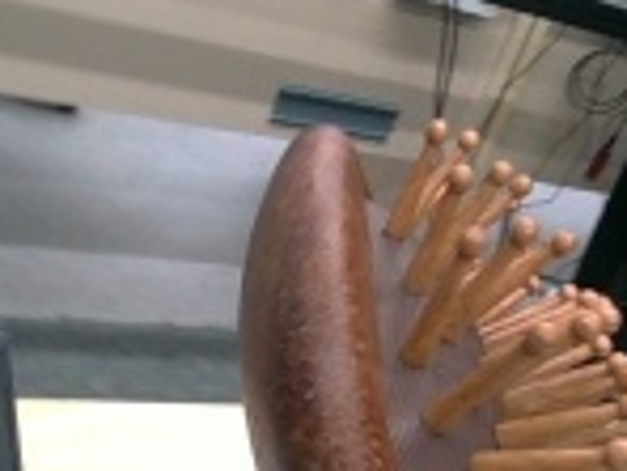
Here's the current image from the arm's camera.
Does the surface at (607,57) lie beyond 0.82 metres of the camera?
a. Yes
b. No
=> a.
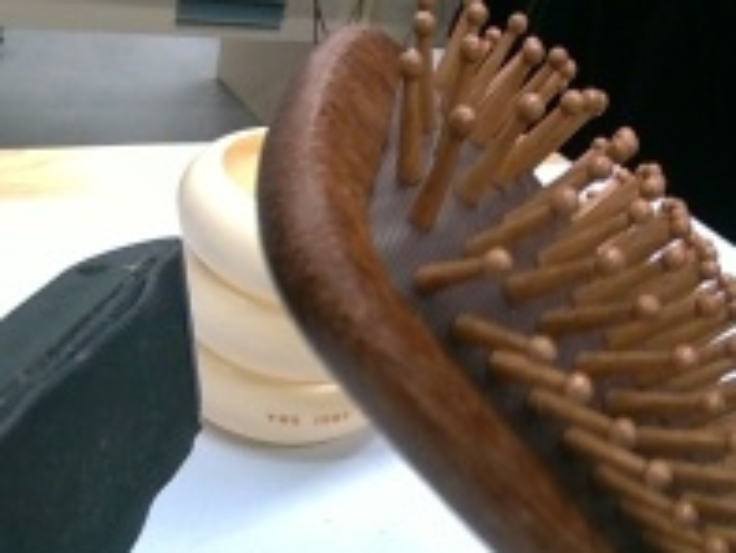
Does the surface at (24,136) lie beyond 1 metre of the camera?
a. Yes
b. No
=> a.
